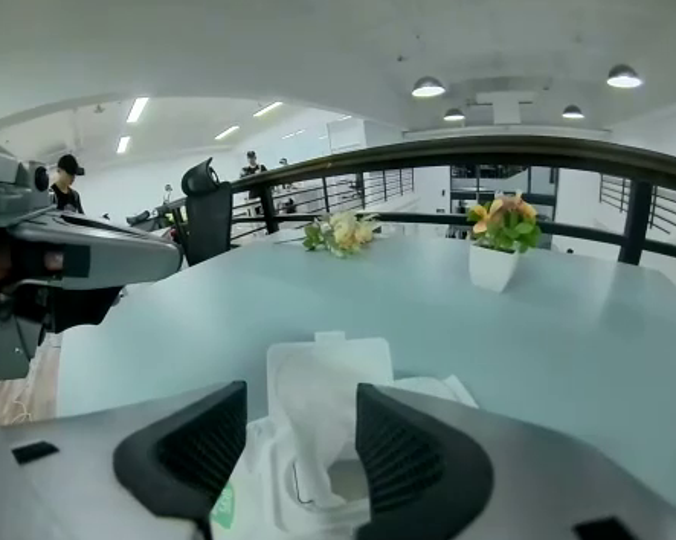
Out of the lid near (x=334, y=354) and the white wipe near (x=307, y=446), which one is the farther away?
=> lid
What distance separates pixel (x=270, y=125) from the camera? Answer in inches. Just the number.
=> 183.7
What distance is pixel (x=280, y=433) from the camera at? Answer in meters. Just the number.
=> 0.115
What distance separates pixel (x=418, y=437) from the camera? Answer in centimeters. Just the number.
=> 5.8
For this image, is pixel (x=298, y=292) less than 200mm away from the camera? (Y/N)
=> N.
